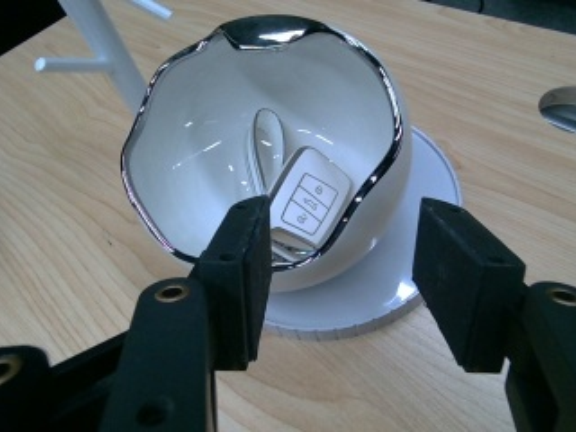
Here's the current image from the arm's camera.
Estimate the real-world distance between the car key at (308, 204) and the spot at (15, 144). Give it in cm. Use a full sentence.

The direct distance between the car key at (308, 204) and the spot at (15, 144) works out to 31.1 centimetres.

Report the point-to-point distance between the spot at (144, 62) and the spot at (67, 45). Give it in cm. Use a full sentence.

Measured in 3D, the distance from the spot at (144, 62) to the spot at (67, 45) is 12.2 centimetres.

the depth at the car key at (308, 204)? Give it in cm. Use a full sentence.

The camera sees the car key at (308, 204) at a depth of 20.1 centimetres.

